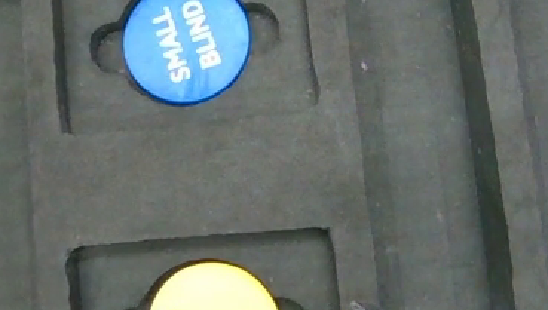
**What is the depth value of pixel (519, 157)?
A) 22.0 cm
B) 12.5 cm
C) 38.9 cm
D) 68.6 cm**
A

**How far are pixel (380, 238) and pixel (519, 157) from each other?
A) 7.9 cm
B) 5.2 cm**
B

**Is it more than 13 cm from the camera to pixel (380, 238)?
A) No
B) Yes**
B

